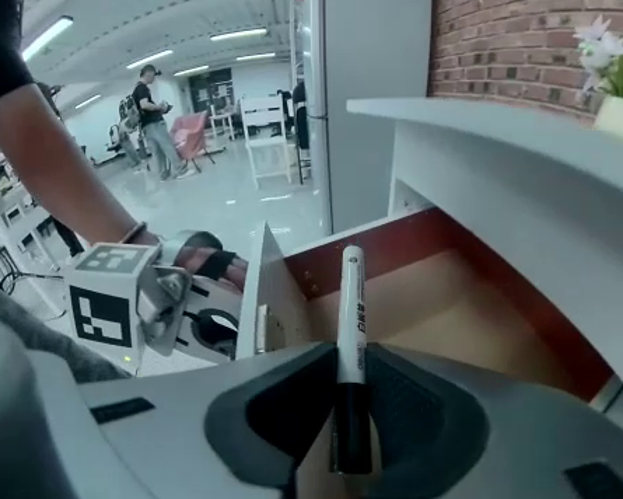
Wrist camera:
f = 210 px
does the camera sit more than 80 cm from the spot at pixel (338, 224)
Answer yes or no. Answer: Yes.
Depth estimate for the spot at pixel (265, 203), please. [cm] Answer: 185.2 cm.
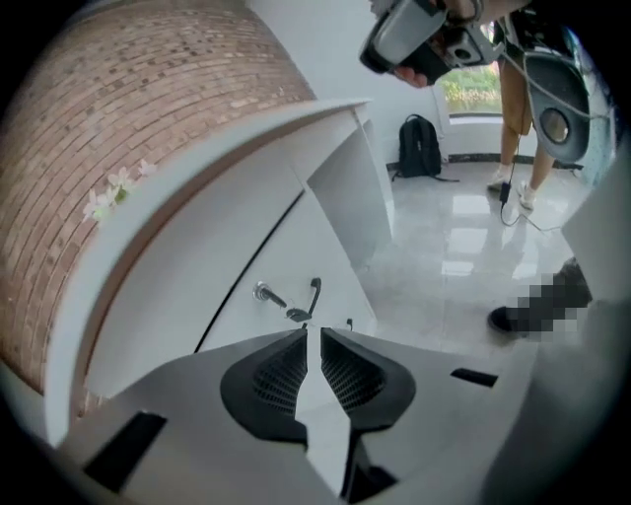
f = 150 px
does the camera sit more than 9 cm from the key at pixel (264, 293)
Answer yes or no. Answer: Yes.
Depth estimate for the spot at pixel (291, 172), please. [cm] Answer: 19.4 cm.
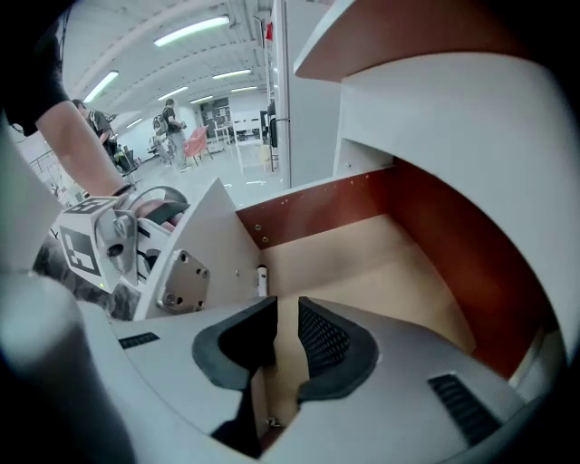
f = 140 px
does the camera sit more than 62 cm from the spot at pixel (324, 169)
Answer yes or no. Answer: Yes.
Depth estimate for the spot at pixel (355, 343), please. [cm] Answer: 4.9 cm.
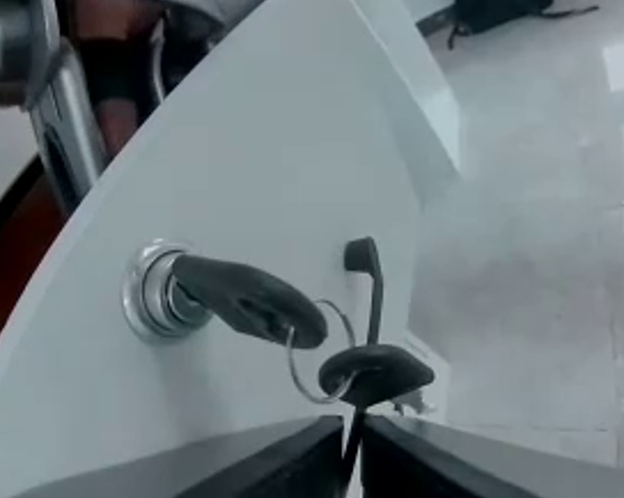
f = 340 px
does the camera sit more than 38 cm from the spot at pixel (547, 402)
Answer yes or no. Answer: Yes.
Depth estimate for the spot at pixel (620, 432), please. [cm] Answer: 38.0 cm.
